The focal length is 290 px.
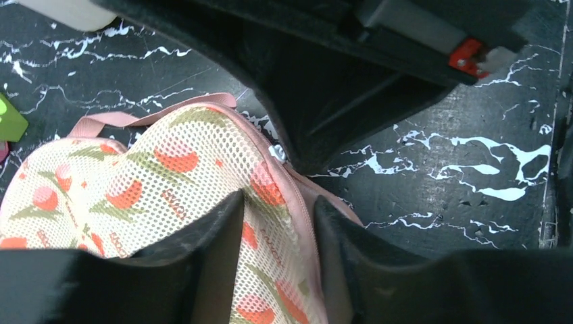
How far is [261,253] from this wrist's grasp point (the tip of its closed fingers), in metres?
0.030

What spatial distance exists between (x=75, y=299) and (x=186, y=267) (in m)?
0.031

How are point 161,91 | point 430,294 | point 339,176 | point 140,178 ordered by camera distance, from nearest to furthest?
point 430,294 < point 140,178 < point 339,176 < point 161,91

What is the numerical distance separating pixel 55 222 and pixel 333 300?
257 mm

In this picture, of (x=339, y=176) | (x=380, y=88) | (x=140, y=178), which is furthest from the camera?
(x=339, y=176)

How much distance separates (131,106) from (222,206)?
0.205 m

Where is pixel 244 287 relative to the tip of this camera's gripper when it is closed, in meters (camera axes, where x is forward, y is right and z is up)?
(0.014, -0.019, -0.050)

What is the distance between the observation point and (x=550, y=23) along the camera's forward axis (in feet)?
0.617

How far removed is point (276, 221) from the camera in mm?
140

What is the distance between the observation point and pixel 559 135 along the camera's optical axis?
0.185 m

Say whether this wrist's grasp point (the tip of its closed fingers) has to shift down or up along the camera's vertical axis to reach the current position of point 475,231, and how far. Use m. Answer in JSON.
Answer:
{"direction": "down", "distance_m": 0.027}

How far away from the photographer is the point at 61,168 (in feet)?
0.777

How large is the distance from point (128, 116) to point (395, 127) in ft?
0.768

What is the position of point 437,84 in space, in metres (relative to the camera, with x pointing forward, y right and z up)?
(0.087, 0.047, 0.024)

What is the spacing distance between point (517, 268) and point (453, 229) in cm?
19.3

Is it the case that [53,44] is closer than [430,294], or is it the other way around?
[430,294]

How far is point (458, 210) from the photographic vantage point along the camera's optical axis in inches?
7.83

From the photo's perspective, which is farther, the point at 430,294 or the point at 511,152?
the point at 511,152

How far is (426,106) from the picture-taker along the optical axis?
0.322ft

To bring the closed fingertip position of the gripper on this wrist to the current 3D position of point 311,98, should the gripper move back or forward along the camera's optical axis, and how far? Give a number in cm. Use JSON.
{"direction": "back", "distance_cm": 4.9}

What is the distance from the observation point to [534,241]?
0.187 meters

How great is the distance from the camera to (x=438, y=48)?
0.070m

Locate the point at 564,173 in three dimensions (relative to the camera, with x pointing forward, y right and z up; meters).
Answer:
(0.184, 0.181, -0.005)

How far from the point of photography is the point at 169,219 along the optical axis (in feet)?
0.590

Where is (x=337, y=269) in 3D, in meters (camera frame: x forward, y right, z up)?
(0.085, 0.016, -0.030)

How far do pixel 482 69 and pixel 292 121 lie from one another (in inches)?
2.30

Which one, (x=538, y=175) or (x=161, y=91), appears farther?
(x=161, y=91)
